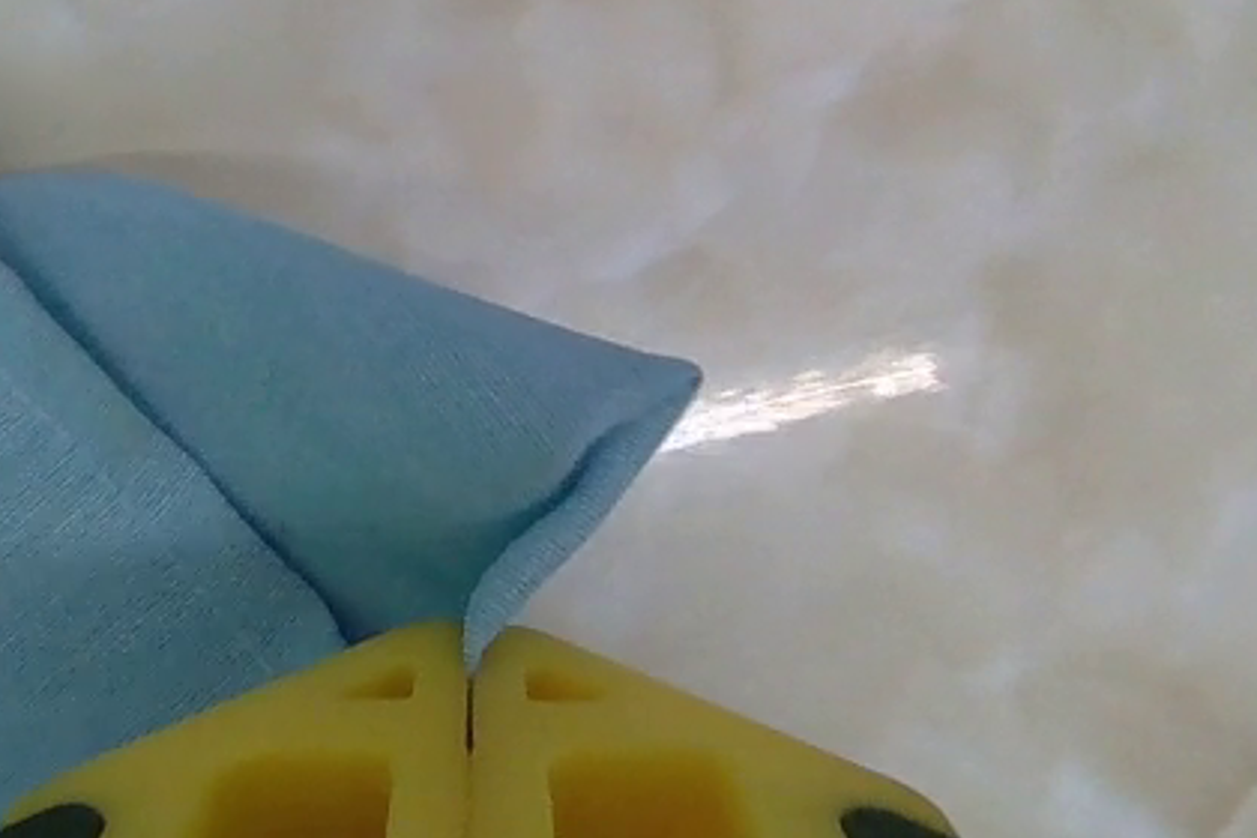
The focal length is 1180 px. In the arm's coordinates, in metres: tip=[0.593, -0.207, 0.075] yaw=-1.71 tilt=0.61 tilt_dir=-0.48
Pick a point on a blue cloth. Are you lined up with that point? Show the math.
Blue cloth: at (423, 456)
Where the gripper would land if lowered vertically: (421, 630)
Offset right in the picture ≈ 0.001 m
Offset up in the picture ≈ 0.017 m
Picture right, in the arm's axes = (cos(yaw), sin(yaw)) = (cos(-1.71), sin(-1.71)) = (-0.139, -0.990)
Picture up, in the arm's axes = (-sin(yaw), cos(yaw)) = (0.990, -0.139)
Move = offset right · picture right + offset up · picture up = 0.001 · (-0.139, -0.990) + 0.017 · (0.990, -0.139) = (0.017, -0.003) m
New position = tip + move = (0.593, -0.207) + (0.017, -0.003) = (0.610, -0.210) m
Length of the move = √(0.017² + (-0.003)²) = 0.017 m
Lined up (within 0.02 m)? 0.017 < 0.02, so yes
